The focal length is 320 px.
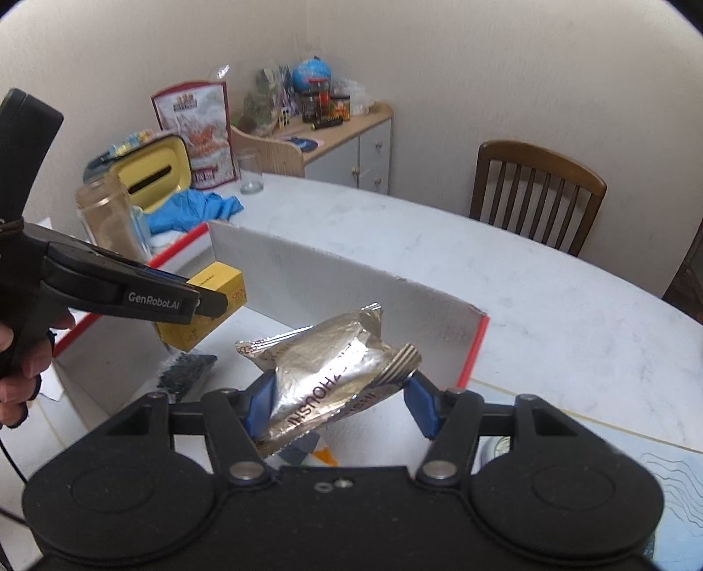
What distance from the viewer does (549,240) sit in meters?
0.980

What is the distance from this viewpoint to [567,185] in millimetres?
841

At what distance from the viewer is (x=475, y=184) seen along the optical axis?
95.5 centimetres

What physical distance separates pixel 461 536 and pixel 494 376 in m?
0.292

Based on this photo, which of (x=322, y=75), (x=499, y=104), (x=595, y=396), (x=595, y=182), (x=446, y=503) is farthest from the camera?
(x=322, y=75)

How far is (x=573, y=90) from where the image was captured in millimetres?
665

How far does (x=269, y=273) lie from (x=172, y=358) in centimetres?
14.0

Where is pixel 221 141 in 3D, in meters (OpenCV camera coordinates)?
(-0.243, -0.313, 0.559)

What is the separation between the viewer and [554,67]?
65.2 centimetres

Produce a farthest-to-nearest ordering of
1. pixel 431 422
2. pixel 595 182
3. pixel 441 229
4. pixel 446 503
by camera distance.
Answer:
pixel 595 182
pixel 441 229
pixel 431 422
pixel 446 503

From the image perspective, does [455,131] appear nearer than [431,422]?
No

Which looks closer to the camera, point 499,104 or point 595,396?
point 595,396

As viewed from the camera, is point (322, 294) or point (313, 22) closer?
point (322, 294)

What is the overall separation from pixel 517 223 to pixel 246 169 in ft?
2.970

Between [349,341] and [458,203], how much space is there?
114.4 centimetres

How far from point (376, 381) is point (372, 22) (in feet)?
3.892

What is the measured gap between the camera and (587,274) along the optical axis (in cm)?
41.1

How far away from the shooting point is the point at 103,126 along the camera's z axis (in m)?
0.481

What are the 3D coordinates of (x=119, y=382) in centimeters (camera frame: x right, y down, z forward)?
(-21.7, 7.9, 25.5)

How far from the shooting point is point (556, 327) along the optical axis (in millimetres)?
339

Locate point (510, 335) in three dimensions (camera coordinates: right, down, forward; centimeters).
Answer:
(18.7, 4.0, 33.4)

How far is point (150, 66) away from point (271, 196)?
0.470m

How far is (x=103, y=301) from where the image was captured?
10.7cm
